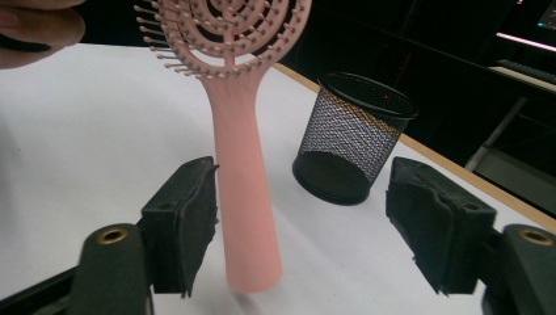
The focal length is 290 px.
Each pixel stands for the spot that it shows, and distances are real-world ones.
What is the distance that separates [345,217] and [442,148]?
154.4cm

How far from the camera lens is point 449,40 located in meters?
1.363

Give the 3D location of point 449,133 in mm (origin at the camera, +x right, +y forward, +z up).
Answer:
(914, 1510, 129)

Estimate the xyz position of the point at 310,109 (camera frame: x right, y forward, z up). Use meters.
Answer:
(0.051, 0.445, 0.074)

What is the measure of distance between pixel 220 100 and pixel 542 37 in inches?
62.89

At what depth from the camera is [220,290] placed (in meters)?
0.169

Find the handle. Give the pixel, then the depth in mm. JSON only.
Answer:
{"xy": [243, 183], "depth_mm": 135}

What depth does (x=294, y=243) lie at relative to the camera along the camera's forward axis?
0.213 m

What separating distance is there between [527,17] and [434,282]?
5.266 feet

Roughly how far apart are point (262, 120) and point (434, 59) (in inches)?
36.57

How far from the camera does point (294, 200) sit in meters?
0.255

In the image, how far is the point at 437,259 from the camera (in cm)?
7.3

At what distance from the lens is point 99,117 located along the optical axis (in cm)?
28.3

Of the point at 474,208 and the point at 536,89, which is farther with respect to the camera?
the point at 536,89

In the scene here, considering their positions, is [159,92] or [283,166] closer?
[283,166]

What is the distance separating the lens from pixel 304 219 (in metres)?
0.237

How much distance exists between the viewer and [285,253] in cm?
20.3

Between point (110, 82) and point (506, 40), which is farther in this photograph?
point (506, 40)
